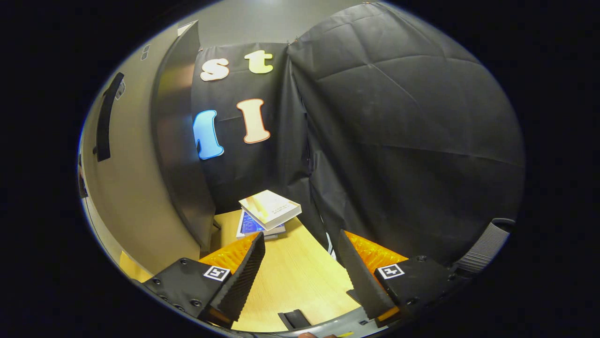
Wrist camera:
[INFO] depth at the table at (290, 277): 0.324 m
[INFO] line length the spot at (194, 142) to the table at (290, 277): 0.625 m
[INFO] the spot at (208, 239) distance to camera: 0.361 m
[INFO] the spot at (377, 128) z distance from camera: 0.473 m
[INFO] the spot at (412, 153) distance from viewpoint: 0.388 m
[INFO] the spot at (194, 142) depth value: 0.467 m
[INFO] depth of the spot at (198, 163): 0.492 m
[INFO] depth at the spot at (412, 179): 0.410 m
